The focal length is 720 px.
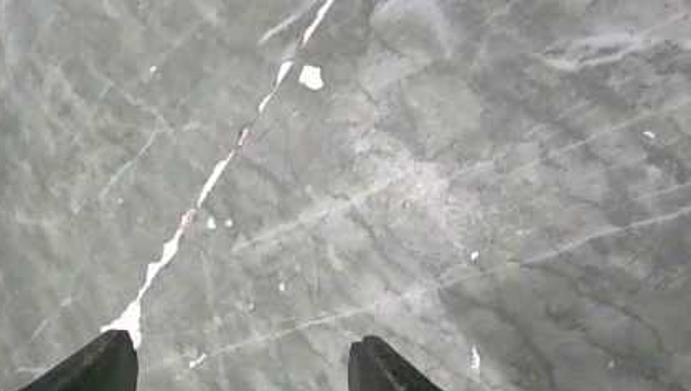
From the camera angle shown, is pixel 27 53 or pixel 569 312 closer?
pixel 569 312

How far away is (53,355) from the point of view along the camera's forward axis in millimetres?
300

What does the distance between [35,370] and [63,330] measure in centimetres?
3.7

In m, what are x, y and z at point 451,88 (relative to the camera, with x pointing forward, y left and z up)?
(0.171, -0.024, 0.024)

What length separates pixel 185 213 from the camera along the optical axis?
0.236 meters

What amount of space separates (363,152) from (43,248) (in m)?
0.180

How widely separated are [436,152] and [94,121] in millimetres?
151

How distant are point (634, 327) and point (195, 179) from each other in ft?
0.458

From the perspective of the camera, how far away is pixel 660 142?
143 mm

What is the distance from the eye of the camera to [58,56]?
0.285 metres

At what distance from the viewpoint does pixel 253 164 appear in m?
0.214

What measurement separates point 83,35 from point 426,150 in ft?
0.529

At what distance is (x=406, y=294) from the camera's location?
181 millimetres

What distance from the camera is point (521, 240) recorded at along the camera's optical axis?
16.1 cm

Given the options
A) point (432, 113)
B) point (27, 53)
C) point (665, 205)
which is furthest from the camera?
point (27, 53)

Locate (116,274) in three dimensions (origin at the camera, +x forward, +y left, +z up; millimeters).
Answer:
(265, 88, -30)

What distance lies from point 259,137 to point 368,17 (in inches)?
1.93

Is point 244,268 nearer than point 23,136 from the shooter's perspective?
Yes

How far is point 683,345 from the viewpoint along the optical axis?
141 millimetres

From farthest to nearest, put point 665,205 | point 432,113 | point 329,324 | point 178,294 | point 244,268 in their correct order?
point 178,294 → point 244,268 → point 329,324 → point 432,113 → point 665,205

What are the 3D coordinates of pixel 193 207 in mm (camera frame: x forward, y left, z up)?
(233, 50, -4)

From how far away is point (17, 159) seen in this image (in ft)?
1.027

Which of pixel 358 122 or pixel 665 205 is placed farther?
pixel 358 122
